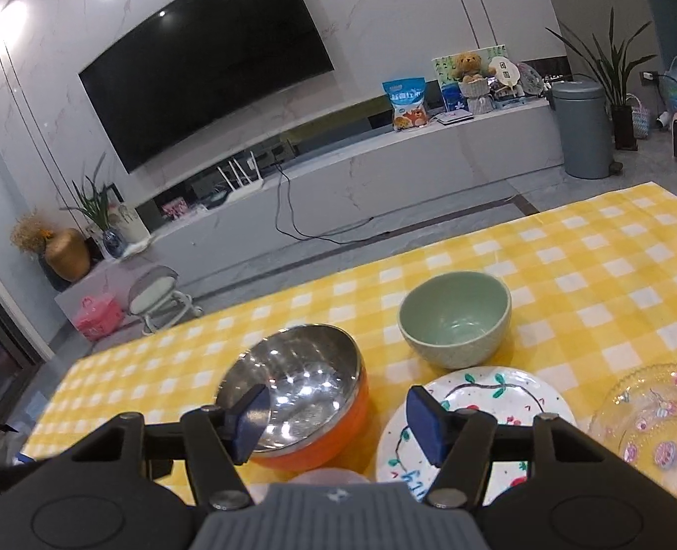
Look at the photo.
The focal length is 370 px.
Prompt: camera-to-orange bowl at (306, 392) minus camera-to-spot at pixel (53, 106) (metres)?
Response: -1.27 meters

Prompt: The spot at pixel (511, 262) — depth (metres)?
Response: 0.39 meters

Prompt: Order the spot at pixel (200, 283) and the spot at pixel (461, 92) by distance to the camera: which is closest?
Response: The spot at pixel (461, 92)

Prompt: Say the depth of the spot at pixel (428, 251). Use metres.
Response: 0.47 meters

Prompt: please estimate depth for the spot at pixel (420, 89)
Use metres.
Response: 1.55 meters

